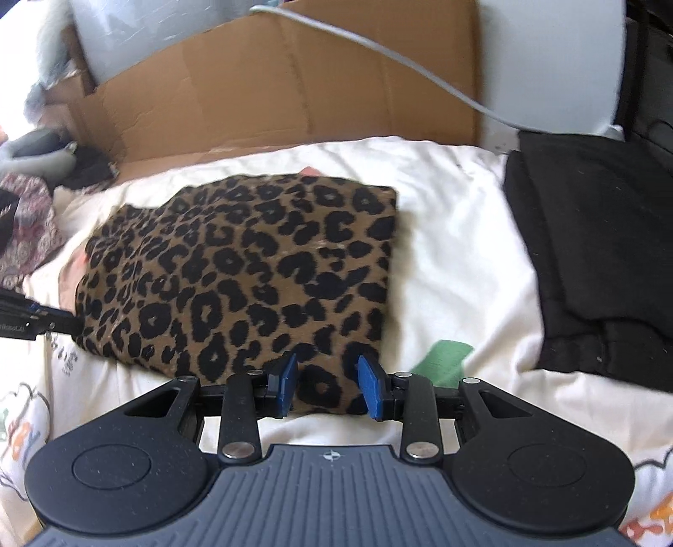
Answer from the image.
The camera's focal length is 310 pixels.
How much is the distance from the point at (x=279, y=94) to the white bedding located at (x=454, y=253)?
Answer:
0.335 meters
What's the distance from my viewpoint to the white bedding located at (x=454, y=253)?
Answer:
0.225 meters
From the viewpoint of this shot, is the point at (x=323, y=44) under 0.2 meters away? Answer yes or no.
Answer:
no
